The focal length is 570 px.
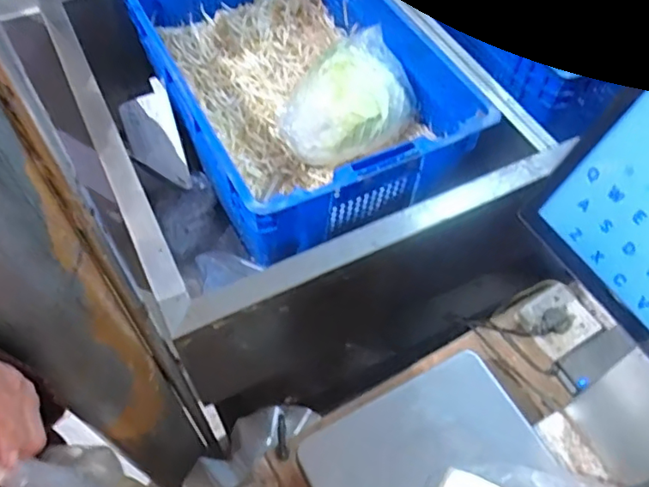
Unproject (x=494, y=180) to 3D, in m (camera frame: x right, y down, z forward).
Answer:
(0.257, -0.096, 0.861)

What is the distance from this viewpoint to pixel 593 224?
1.440 ft

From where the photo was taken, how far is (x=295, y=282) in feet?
2.469

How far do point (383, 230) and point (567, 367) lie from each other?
308 millimetres

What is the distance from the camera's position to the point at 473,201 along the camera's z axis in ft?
2.790

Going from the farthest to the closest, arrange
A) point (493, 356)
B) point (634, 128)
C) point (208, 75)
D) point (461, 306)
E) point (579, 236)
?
point (461, 306) → point (208, 75) → point (493, 356) → point (579, 236) → point (634, 128)

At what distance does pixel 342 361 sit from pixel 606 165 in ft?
3.352

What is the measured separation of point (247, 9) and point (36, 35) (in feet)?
1.442

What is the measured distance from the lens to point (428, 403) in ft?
2.237

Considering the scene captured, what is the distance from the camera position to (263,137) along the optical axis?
108.3cm

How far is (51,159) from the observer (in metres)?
0.412

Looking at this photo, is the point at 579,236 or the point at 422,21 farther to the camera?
the point at 422,21

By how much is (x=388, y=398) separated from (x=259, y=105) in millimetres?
647

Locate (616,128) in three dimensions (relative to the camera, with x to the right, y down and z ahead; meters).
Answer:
(0.214, -0.085, 0.416)

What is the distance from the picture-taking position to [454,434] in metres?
0.668

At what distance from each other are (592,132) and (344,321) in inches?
35.13

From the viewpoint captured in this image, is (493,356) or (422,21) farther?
(422,21)

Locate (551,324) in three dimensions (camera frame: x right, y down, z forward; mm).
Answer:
(312, 112, 781)

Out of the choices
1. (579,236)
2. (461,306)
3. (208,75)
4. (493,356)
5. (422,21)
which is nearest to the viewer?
(579,236)

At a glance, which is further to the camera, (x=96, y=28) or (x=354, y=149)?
(x=96, y=28)

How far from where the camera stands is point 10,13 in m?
1.131

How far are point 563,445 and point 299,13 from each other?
3.135ft

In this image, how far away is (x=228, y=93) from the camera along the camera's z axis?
1.128 m
